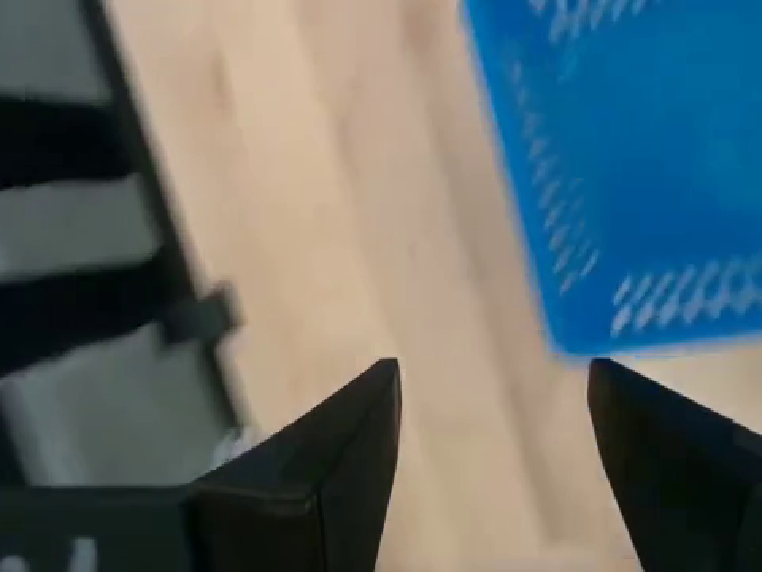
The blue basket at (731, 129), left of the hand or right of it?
right

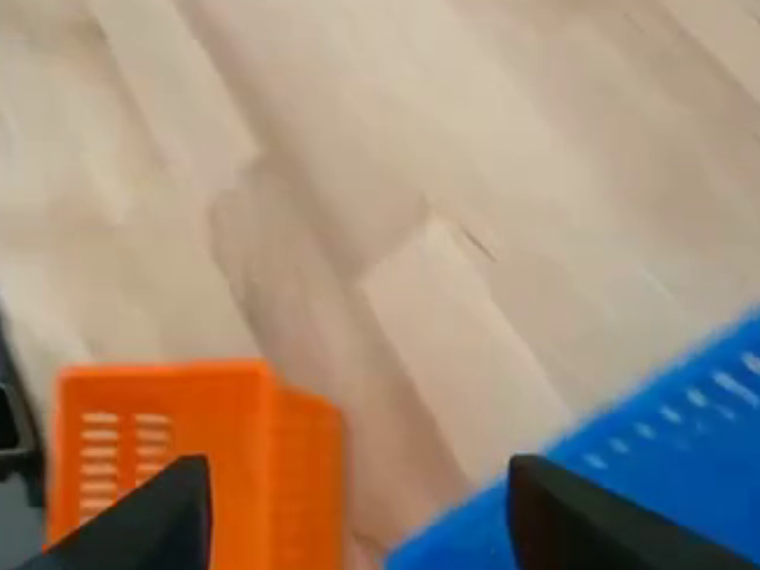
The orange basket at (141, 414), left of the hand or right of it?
left

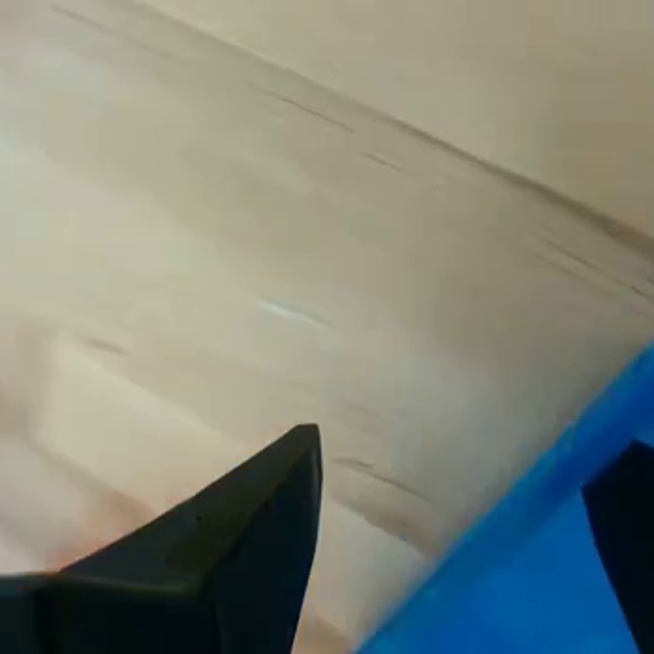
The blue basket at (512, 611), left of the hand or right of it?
right

